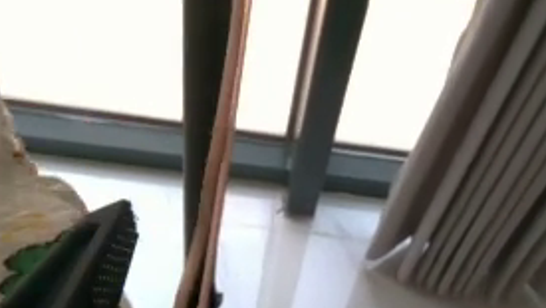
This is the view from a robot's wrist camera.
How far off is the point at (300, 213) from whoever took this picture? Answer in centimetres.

151.9 centimetres

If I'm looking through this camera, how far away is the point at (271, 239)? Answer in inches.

57.8 inches

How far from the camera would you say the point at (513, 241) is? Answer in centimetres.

132.5 centimetres

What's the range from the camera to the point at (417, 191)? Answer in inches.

50.0 inches

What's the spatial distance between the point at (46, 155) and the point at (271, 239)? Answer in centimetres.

52.9 centimetres

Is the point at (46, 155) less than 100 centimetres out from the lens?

No

